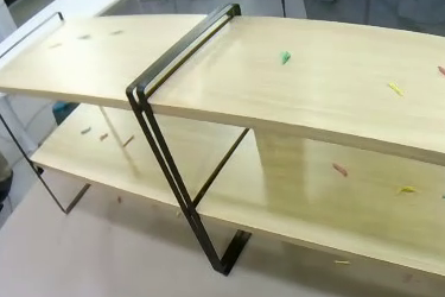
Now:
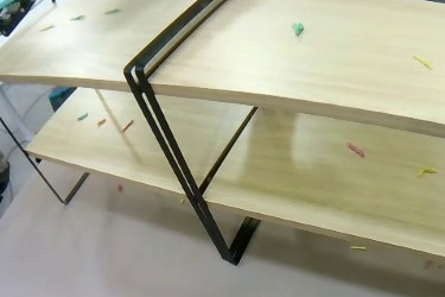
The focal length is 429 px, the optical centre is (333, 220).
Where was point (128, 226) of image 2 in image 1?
[126, 236]
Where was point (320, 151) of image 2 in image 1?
[307, 170]
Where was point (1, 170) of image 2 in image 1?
[4, 178]
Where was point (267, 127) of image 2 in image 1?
[258, 146]
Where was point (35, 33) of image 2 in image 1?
[43, 50]
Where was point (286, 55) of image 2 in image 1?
[273, 81]
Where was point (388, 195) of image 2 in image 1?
[368, 212]
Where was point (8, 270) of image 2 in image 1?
[10, 274]
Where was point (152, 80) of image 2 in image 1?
[152, 100]
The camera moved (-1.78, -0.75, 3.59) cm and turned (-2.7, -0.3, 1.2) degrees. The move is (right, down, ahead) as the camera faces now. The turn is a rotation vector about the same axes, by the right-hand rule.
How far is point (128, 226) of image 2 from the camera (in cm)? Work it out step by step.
In image 1: (126, 236)
Lens distortion: too large to triangulate
Depth by eye ≈ 70.3 cm
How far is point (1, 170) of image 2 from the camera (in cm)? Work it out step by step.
In image 1: (4, 178)
Lens distortion: too large to triangulate
Depth by eye ≈ 169.7 cm
